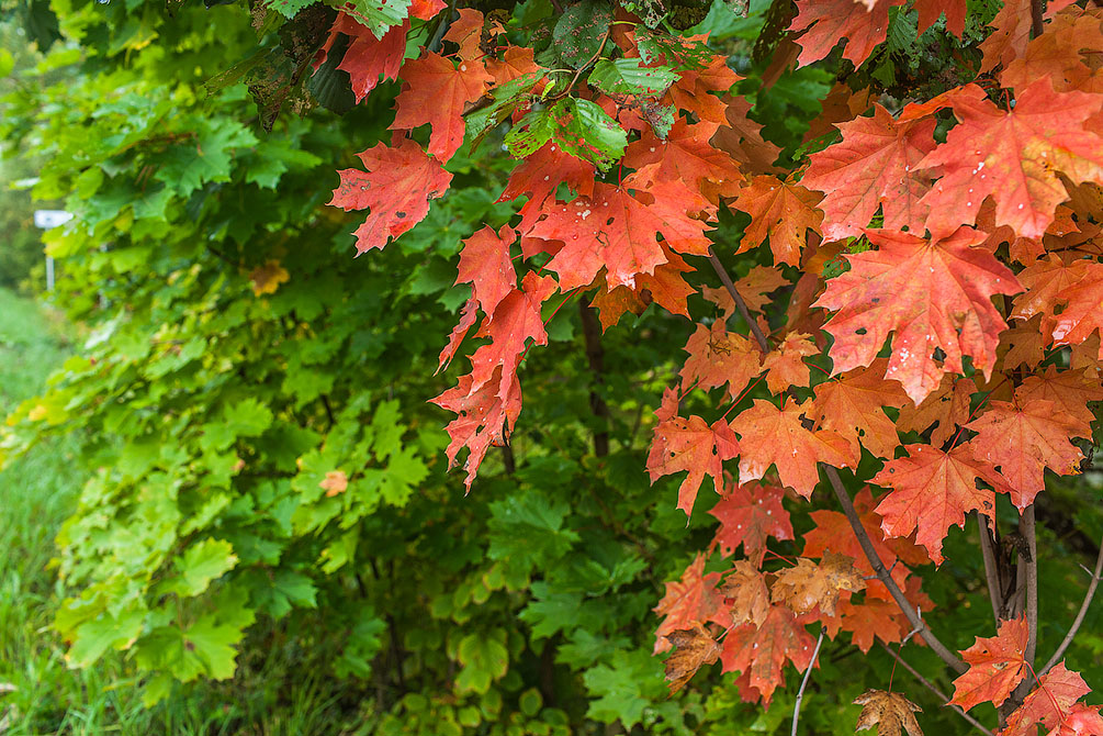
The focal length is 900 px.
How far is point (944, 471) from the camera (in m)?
0.645
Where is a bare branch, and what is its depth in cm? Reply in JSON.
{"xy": [1031, 578], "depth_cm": 72.4}
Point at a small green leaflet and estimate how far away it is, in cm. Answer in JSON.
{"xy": [571, 133], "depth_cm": 56.2}
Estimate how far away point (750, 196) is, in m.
0.684
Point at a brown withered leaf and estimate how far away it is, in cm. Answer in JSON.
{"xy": [817, 582], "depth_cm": 70.3}
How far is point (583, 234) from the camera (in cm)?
59.4
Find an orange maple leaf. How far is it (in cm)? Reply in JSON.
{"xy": [934, 493], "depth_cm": 64.1}
